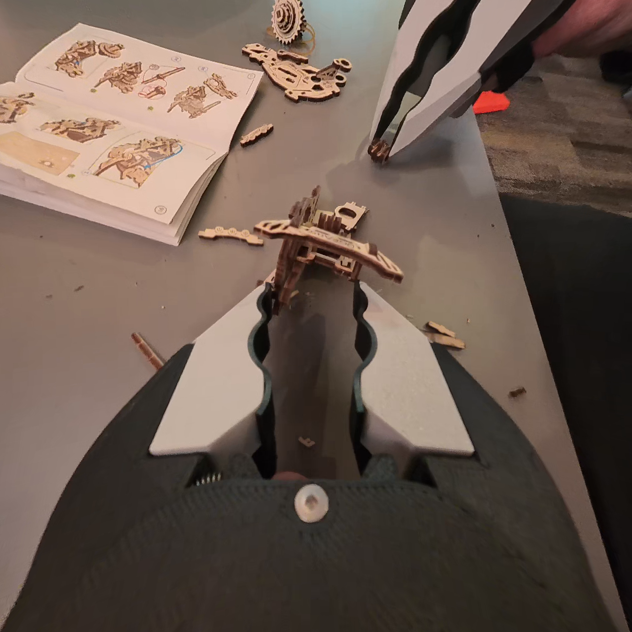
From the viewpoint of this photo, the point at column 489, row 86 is 18.7 centimetres away.
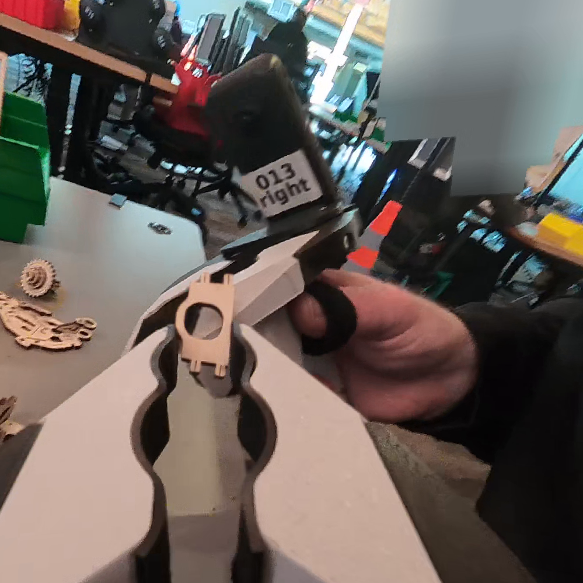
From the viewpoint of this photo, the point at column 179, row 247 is 65.5 centimetres away.
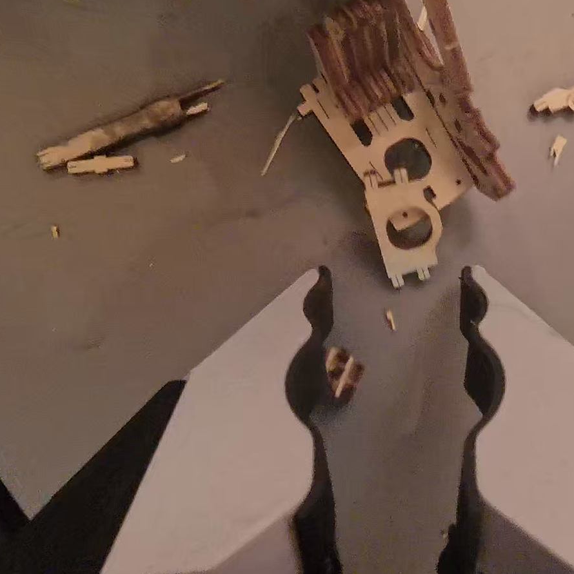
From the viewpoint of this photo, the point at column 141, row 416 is 9.0 centimetres away.
